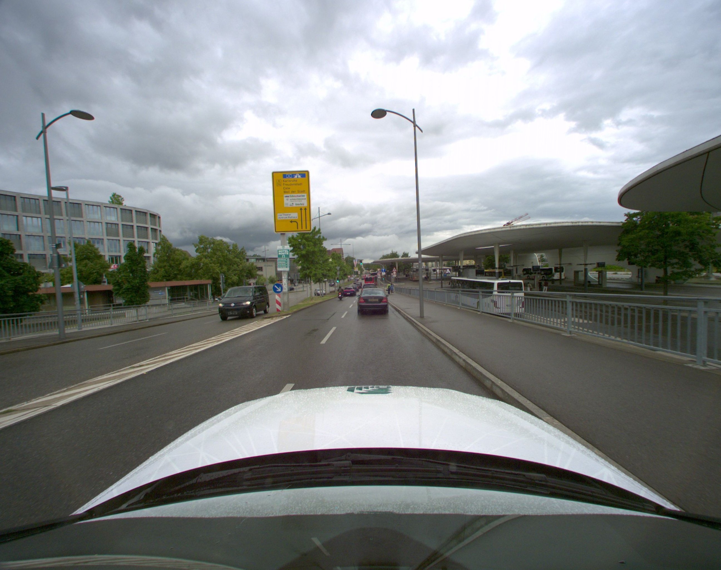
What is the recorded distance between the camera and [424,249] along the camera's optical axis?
4567 cm

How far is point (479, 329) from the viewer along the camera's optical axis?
7700mm

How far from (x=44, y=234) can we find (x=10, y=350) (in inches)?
2755

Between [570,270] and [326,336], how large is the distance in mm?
71526

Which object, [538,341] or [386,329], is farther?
[386,329]

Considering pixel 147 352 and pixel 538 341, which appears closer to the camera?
pixel 538 341

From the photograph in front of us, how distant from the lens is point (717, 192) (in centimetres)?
1070

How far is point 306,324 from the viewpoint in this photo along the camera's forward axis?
35.8 ft

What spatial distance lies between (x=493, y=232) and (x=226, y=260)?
43189 millimetres

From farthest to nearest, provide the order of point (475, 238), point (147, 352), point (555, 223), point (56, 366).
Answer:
point (475, 238) → point (555, 223) → point (147, 352) → point (56, 366)

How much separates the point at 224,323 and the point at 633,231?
33.0 metres

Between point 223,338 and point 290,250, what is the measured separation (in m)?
19.6

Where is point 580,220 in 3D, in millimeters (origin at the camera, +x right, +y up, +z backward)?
(18321, 5293, -22967)

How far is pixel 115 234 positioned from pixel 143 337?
2847 inches

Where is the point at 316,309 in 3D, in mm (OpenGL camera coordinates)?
(-3253, -1695, -17863)

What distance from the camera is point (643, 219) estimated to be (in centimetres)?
2252

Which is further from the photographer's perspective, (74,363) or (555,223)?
(555,223)

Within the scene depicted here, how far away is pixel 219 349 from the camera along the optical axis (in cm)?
693

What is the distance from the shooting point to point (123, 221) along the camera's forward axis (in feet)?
208

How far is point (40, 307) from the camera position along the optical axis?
11.6m

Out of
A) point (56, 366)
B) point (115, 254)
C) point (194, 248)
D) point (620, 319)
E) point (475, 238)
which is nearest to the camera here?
point (620, 319)

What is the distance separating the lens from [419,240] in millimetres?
11261

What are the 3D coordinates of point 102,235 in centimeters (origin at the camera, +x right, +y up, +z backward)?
(-5840, 1061, -5990)
